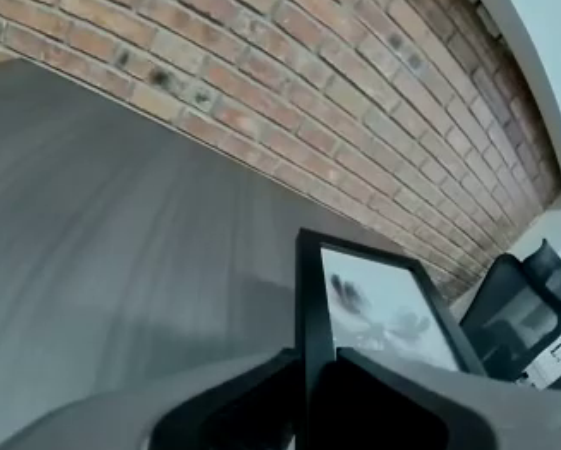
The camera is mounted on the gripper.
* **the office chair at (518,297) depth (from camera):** 76 cm
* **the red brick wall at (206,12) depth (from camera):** 43 cm
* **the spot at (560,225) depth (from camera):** 80 cm
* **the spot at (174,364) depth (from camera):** 21 cm
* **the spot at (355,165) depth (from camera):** 67 cm
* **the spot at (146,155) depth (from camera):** 43 cm
